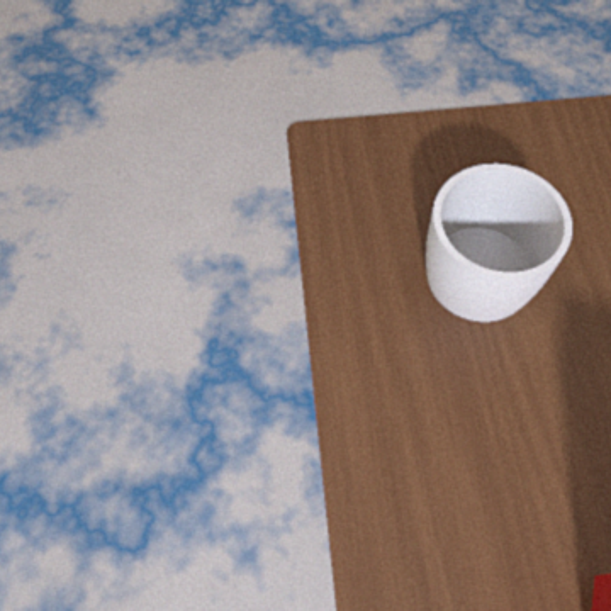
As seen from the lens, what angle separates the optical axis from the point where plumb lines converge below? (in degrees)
27 deg
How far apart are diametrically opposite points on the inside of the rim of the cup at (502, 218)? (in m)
0.052 m
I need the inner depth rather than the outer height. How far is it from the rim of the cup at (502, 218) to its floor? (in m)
0.042 m
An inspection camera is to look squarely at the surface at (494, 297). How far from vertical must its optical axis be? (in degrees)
88 deg
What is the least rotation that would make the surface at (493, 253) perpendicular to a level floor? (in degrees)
90 deg
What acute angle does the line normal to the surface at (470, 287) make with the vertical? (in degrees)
89 deg
